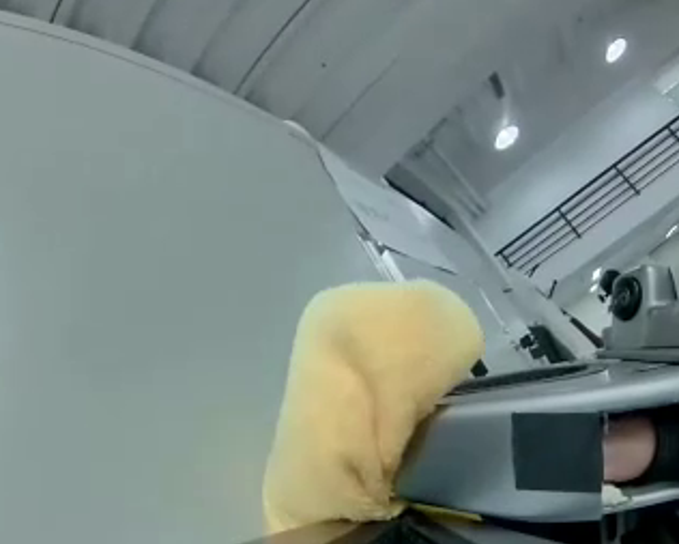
> What's the range from the camera to the cloth at (357, 401)? Report lengths in centimeters. Round it.
7 centimeters
> What distance separates point (561, 127) from the camera? Report lengths in centimeters. Round it.
566 centimeters
> I'd like to know the distance between point (407, 467) and point (561, 127). Report lengths in centimeters. Round it.
772 centimeters
> Estimate depth: point (327, 91). Report lengths in centimeters. Round it.
152 centimeters
> Is point (572, 136) or point (286, 69) the nearer one?
point (286, 69)
> What distance is point (129, 422) from the camera at? Report lengths in centimeters. Round it.
8 centimeters
> Work out how far the cloth at (357, 401) is from point (286, 69). Report lengths in centimeters. Round it.
160 centimeters
> How far apart, point to point, are point (327, 91) and point (222, 142)? Report lengths in centimeters. Round it.
148 centimeters
